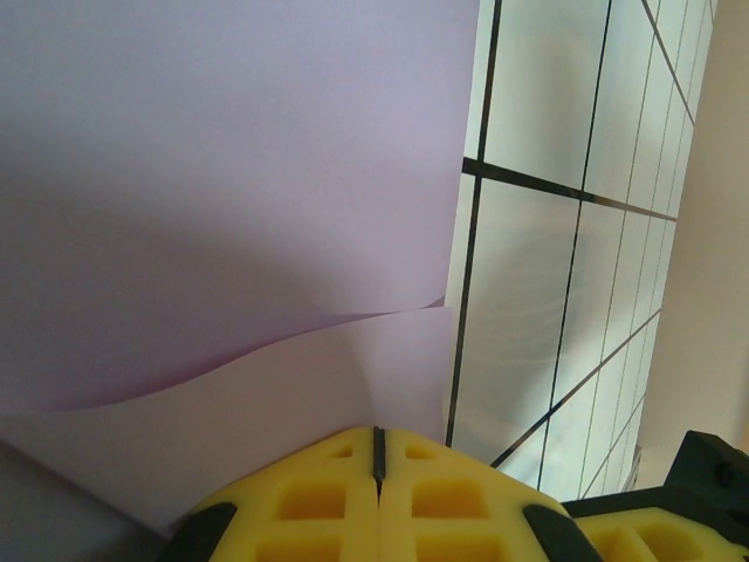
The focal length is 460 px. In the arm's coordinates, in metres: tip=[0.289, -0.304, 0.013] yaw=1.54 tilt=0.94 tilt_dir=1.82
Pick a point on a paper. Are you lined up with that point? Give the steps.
Paper: pixel (152, 453)
Spot straight below the gripper: (355, 441)
Error right in the picture ≈ -0.042 m
Error up in the picture ≈ 0.019 m (measured parallel to the ground, though from here the point appears below the landing spot)
Picture right, in the arm's axes = (cos(yaw), sin(yaw)) = (cos(1.54), sin(1.54)) = (0.031, 1.000)
Picture up, in the arm's axes = (-sin(yaw), cos(yaw)) = (-1.000, 0.031)
Move = error right × picture right + error up × picture up = -0.042 × (0.031, 1.000) + 0.019 × (-1.000, 0.031) = (-0.020, -0.041) m
Goal = tip + move = (0.289, -0.304) + (-0.020, -0.041) = (0.269, -0.345) m
Length of the move = √((-0.020)² + (-0.041)²) = 0.046 m
Lined up (within 0.02 m)? 0.046 ≥ 0.02, so no
